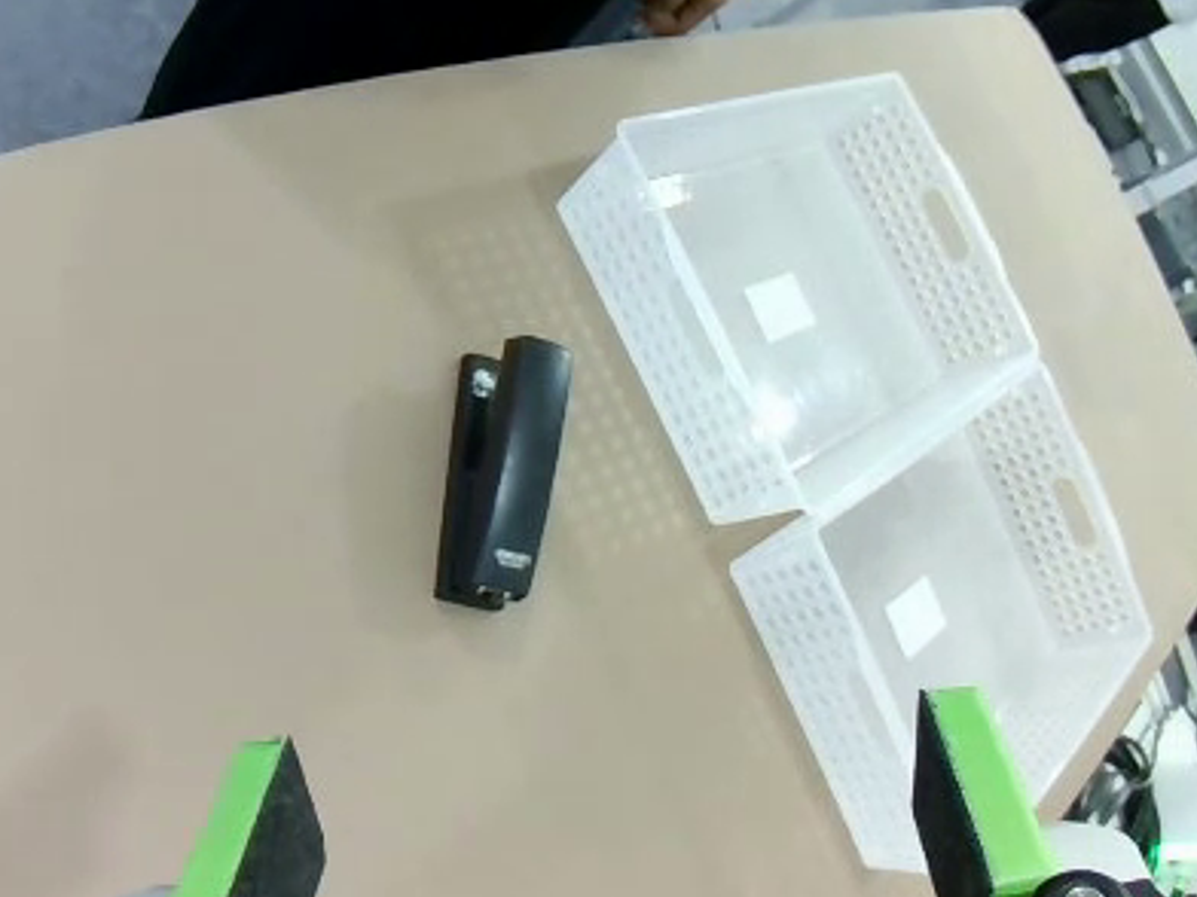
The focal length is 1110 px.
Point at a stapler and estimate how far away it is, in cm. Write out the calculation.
Location: (505, 477)
Edges: (488, 607), (519, 337)
Size in the image = √((519 − 488)² + (607 − 337)²) = 272 px
Actual size ≈ 11.6 cm
Distance = focal length × actual size ÷ size in the image = 1110 × 11.6 ÷ 272 = 47.3 cm
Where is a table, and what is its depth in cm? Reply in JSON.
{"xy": [77, 471], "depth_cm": 41.1}
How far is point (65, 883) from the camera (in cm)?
35.9
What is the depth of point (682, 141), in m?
0.583
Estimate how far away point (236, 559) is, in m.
0.435
